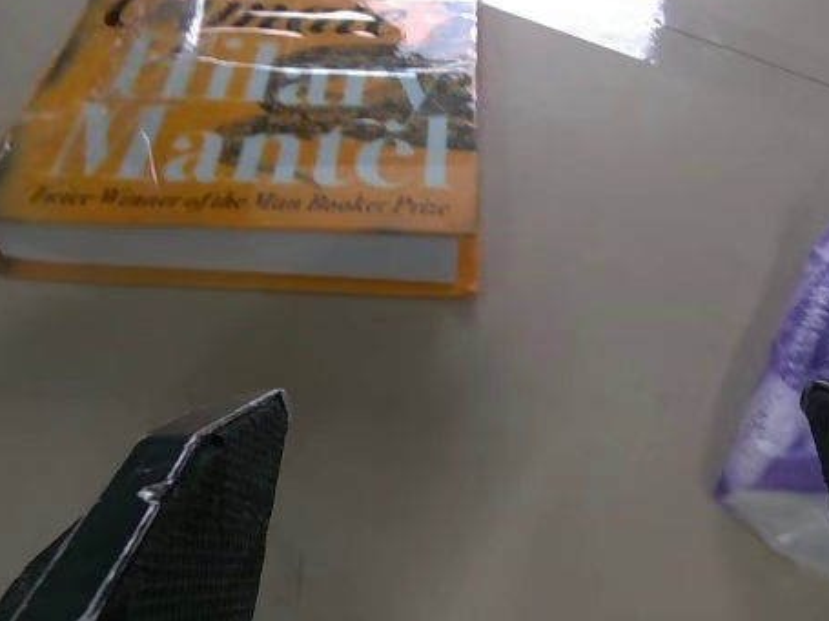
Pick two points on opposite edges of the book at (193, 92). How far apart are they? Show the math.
Physical span ≈ 14.8 cm
Edges: (36, 91), (475, 94)
Span in the image = √((475 − 36)² + (94 − 91)²) = 439 px
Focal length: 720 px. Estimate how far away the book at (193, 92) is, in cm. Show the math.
Distance from the camera = focal length × physical span / span in the image = 720 × 14.8 / 439 = 24.3 cm
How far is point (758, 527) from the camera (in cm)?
19.0
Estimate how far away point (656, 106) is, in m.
0.289
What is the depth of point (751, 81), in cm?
30.5
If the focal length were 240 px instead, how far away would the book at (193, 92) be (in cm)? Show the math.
Distance from the camera = focal length × physical span / span in the image = 240 × 14.8 / 439 = 8.1 cm
